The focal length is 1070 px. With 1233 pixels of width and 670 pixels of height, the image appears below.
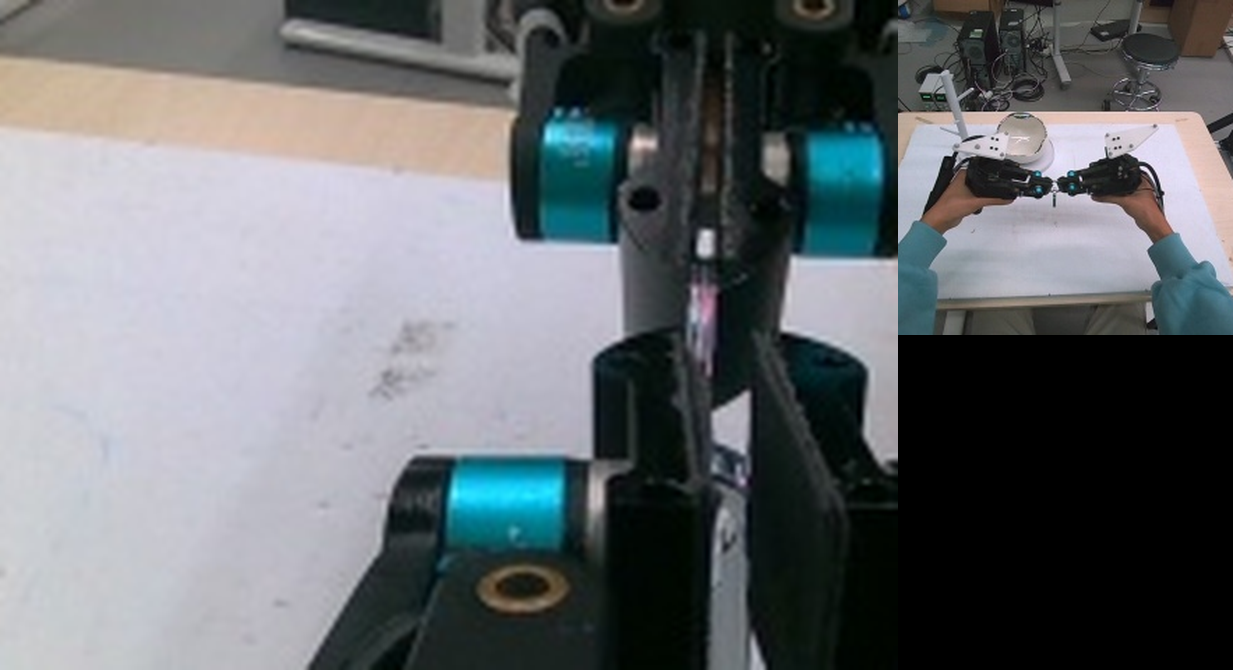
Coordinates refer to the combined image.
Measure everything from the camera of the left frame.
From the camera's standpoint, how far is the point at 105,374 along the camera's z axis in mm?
425

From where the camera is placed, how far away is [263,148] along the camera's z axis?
60.2 centimetres

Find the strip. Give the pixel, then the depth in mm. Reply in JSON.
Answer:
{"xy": [694, 306], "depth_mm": 110}

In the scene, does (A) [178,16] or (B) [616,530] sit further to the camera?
(A) [178,16]

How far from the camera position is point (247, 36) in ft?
7.269

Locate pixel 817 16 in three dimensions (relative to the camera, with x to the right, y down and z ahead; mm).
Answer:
(48, -42, 136)

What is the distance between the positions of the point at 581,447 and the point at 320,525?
0.098 m

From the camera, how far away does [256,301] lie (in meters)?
0.463

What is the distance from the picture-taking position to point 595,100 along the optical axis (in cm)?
14.7

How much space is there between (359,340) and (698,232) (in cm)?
32.9

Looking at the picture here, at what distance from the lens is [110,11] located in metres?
2.284

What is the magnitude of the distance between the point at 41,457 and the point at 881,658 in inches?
14.13

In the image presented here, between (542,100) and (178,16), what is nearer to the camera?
(542,100)

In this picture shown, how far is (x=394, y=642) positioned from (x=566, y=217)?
0.075 m

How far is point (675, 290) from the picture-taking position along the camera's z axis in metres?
0.116

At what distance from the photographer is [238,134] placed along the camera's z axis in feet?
2.009

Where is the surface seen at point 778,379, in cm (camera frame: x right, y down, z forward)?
(3.1, 0.4, 9.7)

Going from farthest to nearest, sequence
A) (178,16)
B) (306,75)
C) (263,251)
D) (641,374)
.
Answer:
(178,16) → (306,75) → (263,251) → (641,374)
